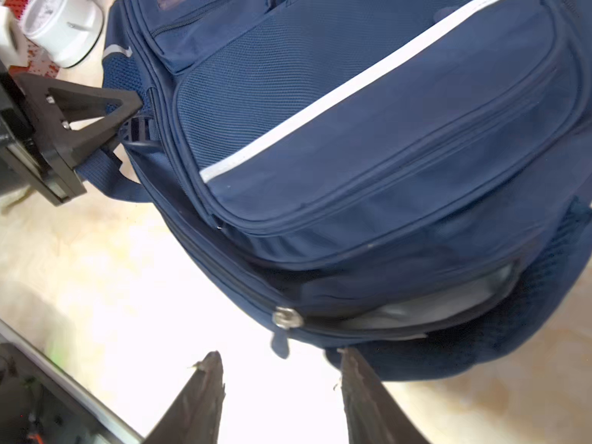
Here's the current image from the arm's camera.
[request] Would shifting the gripper slightly rightward, as seen by the camera, bring it nearer to the strap at pixel 99,170?
[reply] no
[request] A list sorted from nearest to farthest from the camera puts the zipper slider at pixel 287,318 before the strap at pixel 99,170. Is that order correct or wrong?
[reply] correct
[request] A stop to keep the strap at pixel 99,170 from being dragged toward the gripper should go on which side of the strap at pixel 99,170, right or left, in the camera's view?
[reply] right
